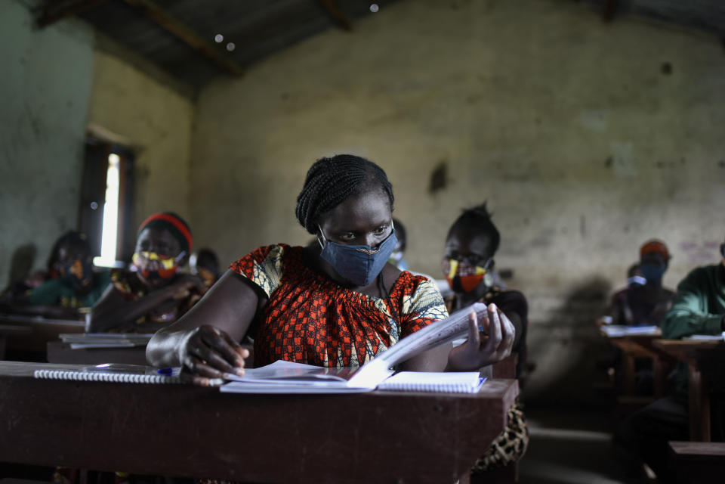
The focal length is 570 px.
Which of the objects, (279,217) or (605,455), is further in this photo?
(279,217)

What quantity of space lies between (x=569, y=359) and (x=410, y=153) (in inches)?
121

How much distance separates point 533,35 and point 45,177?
5.67 m

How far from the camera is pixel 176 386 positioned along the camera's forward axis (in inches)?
36.9

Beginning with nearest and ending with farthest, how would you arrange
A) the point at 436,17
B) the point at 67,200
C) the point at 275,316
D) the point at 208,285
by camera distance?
the point at 275,316
the point at 208,285
the point at 67,200
the point at 436,17

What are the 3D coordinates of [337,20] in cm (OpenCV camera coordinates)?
(-33, -286, 741)

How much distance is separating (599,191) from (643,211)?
52 cm

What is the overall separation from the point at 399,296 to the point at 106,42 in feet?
20.2

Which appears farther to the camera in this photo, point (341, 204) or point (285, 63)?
point (285, 63)

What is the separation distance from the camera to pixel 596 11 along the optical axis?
6.83 metres

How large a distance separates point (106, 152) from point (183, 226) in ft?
12.9

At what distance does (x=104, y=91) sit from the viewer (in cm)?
634

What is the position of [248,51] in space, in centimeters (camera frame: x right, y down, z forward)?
(-150, -252, 757)

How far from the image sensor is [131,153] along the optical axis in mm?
6965

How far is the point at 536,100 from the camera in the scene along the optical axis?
6.86 meters

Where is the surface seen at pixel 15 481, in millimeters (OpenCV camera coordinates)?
(-790, 544, 1306)

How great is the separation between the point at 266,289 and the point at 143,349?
2.55 ft

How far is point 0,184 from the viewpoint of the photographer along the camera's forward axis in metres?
5.12

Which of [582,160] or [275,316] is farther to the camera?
[582,160]

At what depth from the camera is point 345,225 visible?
1.48 metres

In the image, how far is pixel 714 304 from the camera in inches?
117

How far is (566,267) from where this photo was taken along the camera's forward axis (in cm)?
661

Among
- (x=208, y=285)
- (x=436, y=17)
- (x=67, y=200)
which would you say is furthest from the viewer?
(x=436, y=17)
